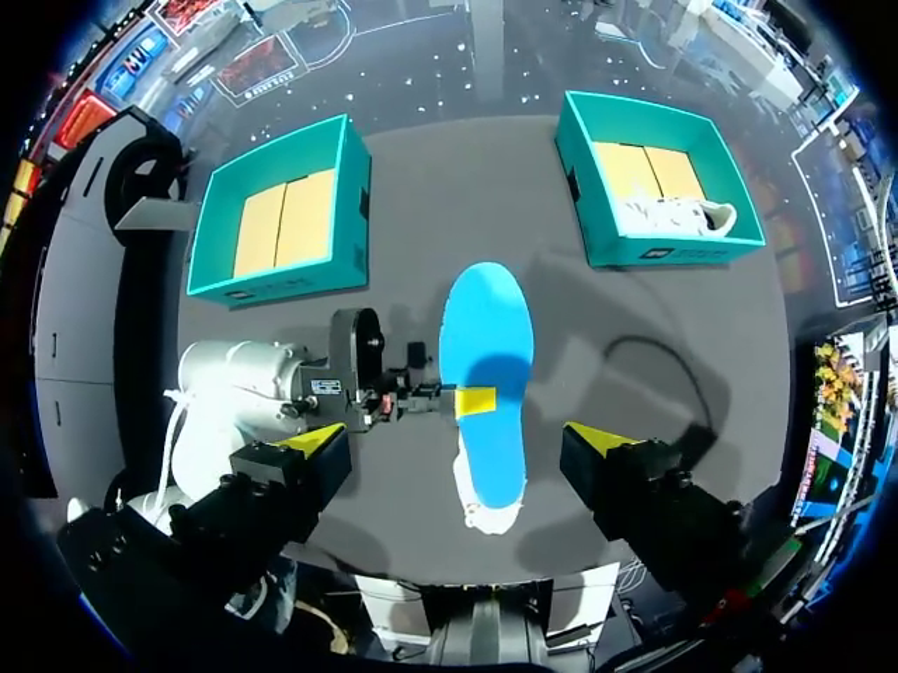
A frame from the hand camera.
Q1. How about the insole, does it exceed 2 inches across?
A1. Yes

Q2. The insole and the shoebox at (282, 227): which of them is farther from the lens? Use a full sentence.
A2. In terms of distance to the camera, between the insole and the shoebox at (282, 227) the larger belongs to the shoebox.

Q3. What is the direct line distance between the shoebox at (282, 227) and the insole at (487, 328)? Use a full sentence.
A3. In the real scene, the shoebox at (282, 227) and the insole at (487, 328) are separated by 21.4 inches, point to point.

